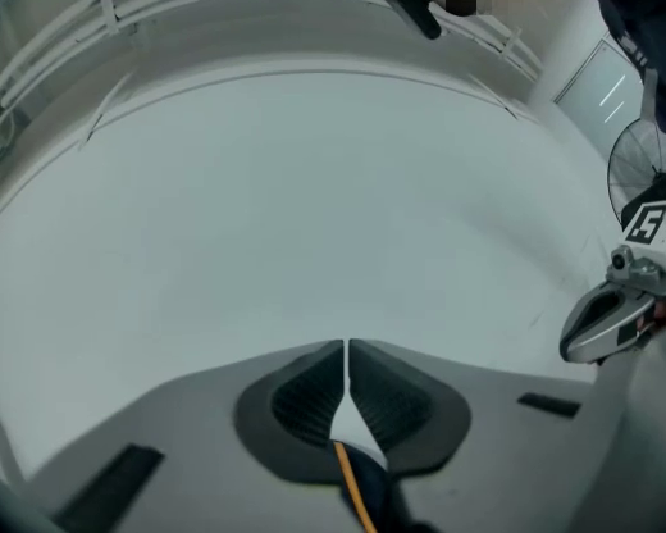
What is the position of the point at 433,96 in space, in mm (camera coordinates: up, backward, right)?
(834, -668, 490)

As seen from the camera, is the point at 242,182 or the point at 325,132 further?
the point at 325,132

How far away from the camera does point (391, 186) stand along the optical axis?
1.331ft

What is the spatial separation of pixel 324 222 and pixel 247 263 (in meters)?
0.154

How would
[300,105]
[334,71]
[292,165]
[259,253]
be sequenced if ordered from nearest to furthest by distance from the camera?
[259,253] < [292,165] < [300,105] < [334,71]

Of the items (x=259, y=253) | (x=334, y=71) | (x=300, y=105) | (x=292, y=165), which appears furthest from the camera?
(x=334, y=71)

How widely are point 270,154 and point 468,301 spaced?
1.756 feet

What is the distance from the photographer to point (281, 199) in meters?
0.357

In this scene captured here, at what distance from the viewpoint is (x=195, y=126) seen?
15.85 inches

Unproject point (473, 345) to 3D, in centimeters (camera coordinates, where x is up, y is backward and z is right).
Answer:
(-15.9, -31.0, 26.5)

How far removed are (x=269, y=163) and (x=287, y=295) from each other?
0.292 meters

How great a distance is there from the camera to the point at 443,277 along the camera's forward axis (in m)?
0.347

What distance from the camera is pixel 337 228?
35.2 centimetres

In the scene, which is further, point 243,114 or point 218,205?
point 243,114

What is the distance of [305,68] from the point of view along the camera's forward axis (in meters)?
0.588

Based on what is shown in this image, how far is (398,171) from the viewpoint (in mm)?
427

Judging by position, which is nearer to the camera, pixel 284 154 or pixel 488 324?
pixel 488 324

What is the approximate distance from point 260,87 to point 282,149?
38.3 cm

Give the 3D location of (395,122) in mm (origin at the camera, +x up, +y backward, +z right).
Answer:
(468, -508, 198)

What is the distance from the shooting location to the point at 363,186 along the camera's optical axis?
1.292 feet

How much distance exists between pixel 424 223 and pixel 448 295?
160 millimetres

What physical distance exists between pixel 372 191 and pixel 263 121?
36.8cm

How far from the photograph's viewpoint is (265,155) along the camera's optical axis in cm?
39.0
